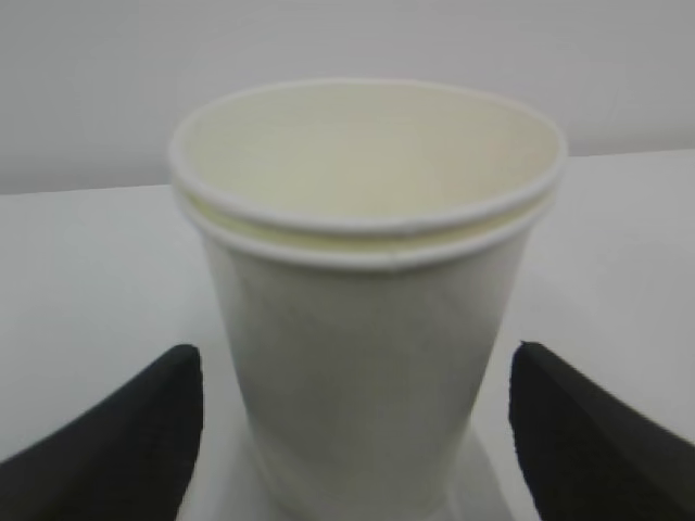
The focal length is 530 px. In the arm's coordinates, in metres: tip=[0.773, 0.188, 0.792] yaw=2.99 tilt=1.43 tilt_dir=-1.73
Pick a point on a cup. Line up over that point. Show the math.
Cup: pixel (349, 379)
Spot straight below the gripper: (350, 461)
Gap right in the image ~ -0.004 m
Gap up in the image ~ -0.030 m (as if seen from straight overhead; perspective puts the point's pixel above the landing spot)
Image right, in the arm's axes = (cos(yaw), sin(yaw)) = (cos(2.99), sin(2.99)) = (-0.989, 0.151)
Image up, in the arm's axes = (-sin(yaw), cos(yaw)) = (-0.151, -0.989)
Move = gap right * image right + gap up * image up = -0.004 * (-0.989, 0.151) + (-0.030) * (-0.151, -0.989) = (0.008, 0.029) m
New position = tip + move = (0.773, 0.188) + (0.008, 0.029) = (0.781, 0.217) m
Length of the move = sqrt(0.008**2 + 0.029**2) = 0.030 m
Lined up before the move (within 0.02 m)? 0.030 >= 0.02, so no
